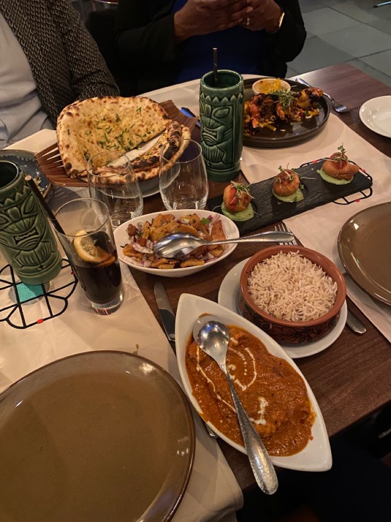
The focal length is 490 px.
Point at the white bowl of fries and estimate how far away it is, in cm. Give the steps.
Position in the image: (166, 225)
Edge pixels: (116, 246), (238, 235)
Span in pixels = sqrt((238 - 116)^2 + (246 - 235)^2) = 122 px
Actual span: about 16.2 cm
Distance from the camera = focal length * actual span / span in pixels = 490 * 16.2 / 122 = 65.1 cm
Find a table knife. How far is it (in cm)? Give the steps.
Position in the image: (169, 324)
Edge pixels: (155, 282), (214, 438)
Span in pixels = sqrt((214 - 155)^2 + (438 - 282)^2) = 167 px
Actual span: about 20.0 cm
Distance from the camera = focal length * actual span / span in pixels = 490 * 20.0 / 167 = 58.7 cm
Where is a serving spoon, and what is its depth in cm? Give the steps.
Position in the image: (253, 444)
Edge pixels: (204, 316), (271, 494)
Span in pixels = sqrt((271 - 204)^2 + (494 - 316)^2) = 190 px
Actual span: about 18.2 cm
Distance from the camera = focal length * actual span / span in pixels = 490 * 18.2 / 190 = 46.9 cm
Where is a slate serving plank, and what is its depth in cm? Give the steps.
Position in the image: (288, 210)
Edge pixels: (209, 208), (370, 176)
Span in pixels = sqrt((370 - 209)^2 + (208 - 176)^2) = 164 px
Actual span: about 24.4 cm
Distance from the camera = focal length * actual span / span in pixels = 490 * 24.4 / 164 = 72.9 cm
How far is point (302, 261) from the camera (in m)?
0.589
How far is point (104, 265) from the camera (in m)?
0.574
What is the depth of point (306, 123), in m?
0.878
